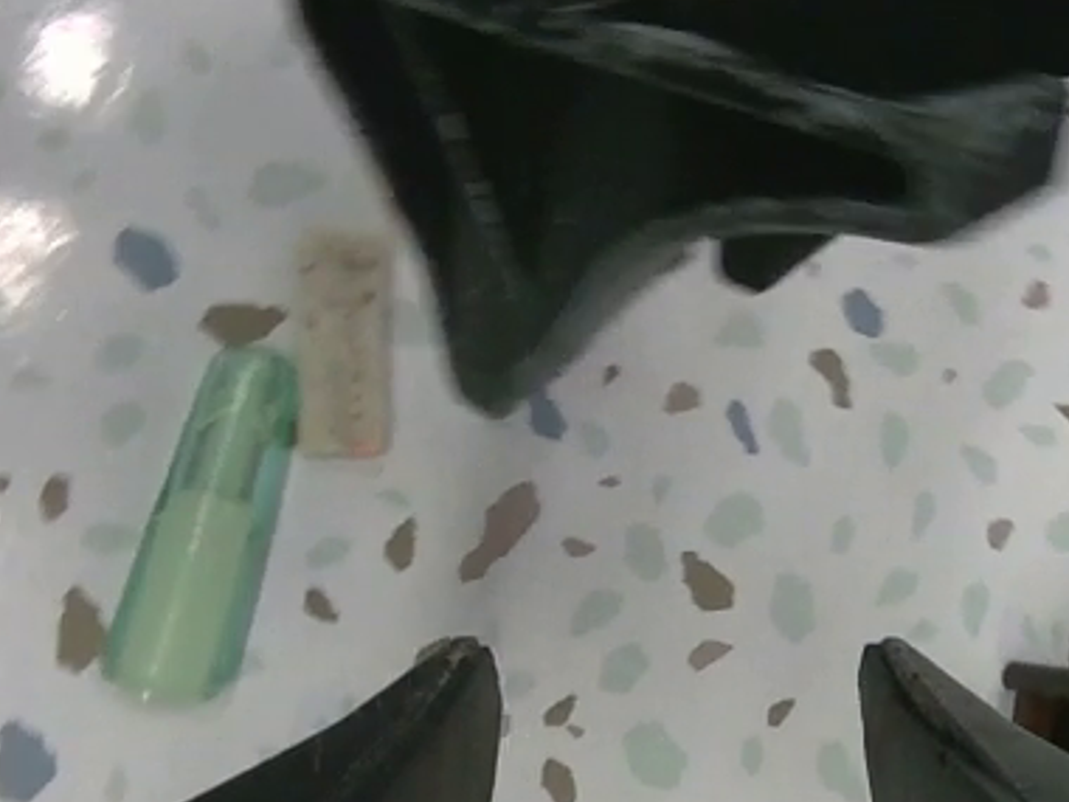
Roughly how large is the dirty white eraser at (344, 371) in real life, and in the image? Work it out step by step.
Real size ~ 5.5 cm
Edge pixels: (344, 232), (344, 457)
Size in the image = 457 - 232 = 225 px
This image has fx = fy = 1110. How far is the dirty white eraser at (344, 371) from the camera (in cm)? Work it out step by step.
Depth = focal length * real size / size in the image = 1110 * 5.5 / 225 = 27.1 cm
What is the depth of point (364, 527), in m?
0.281
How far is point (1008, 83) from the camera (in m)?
0.093
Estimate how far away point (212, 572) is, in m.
0.257
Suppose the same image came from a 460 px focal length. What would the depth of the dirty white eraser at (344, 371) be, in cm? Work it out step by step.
Depth = focal length * real size / size in the image = 460 * 5.5 / 225 = 11.2 cm
